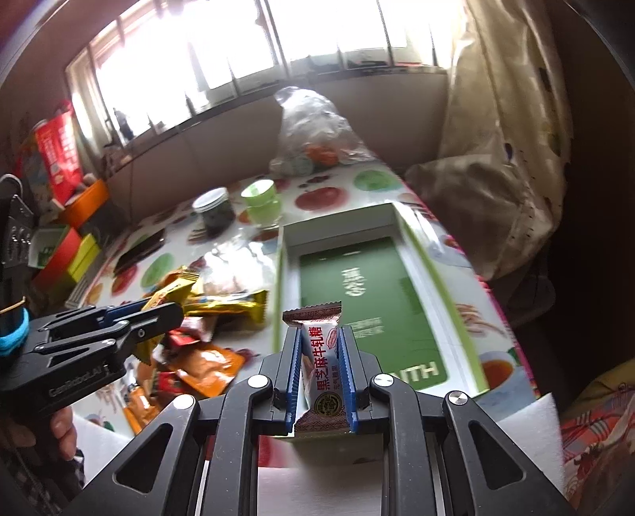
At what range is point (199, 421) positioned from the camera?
6.1cm

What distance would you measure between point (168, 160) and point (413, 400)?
0.77 metres

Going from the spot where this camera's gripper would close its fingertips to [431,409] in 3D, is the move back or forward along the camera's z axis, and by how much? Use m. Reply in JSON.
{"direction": "back", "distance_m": 0.064}

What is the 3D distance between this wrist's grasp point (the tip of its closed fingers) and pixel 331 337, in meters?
0.01

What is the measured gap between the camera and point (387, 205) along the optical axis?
289mm

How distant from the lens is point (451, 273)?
232 mm

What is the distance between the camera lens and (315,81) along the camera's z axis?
0.48 meters

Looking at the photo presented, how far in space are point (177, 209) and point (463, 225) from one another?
2.460ft

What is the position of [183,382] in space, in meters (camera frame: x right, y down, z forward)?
(-0.137, 0.115, 0.205)

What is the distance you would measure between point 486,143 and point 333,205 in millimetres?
468

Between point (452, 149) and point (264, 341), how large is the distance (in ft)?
2.13

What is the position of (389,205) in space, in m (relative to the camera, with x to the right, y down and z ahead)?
(0.090, -0.081, 0.289)

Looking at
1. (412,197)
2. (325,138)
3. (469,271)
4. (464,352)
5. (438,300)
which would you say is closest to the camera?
(464,352)

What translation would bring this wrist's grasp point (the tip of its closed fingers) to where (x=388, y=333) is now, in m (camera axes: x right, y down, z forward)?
(0.062, 0.019, 0.075)

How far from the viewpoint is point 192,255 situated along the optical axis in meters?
0.39

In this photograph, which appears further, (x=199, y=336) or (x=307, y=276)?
(x=307, y=276)

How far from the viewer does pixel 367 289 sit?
0.24 metres

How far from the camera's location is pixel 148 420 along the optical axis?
0.568 feet

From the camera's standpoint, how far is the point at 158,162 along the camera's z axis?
1.834ft

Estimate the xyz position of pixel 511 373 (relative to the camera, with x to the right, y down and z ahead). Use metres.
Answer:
(0.162, 0.086, 0.141)

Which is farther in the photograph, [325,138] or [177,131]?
[177,131]

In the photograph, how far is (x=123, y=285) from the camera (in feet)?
1.25

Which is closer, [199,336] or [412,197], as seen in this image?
[199,336]

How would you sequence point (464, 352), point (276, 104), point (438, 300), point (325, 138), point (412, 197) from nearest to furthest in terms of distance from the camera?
1. point (464, 352)
2. point (438, 300)
3. point (412, 197)
4. point (325, 138)
5. point (276, 104)

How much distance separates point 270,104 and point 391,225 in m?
0.47

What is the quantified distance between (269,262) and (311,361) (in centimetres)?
22.3

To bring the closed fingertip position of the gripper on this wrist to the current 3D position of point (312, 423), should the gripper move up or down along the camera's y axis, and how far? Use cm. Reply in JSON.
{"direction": "down", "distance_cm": 3.1}
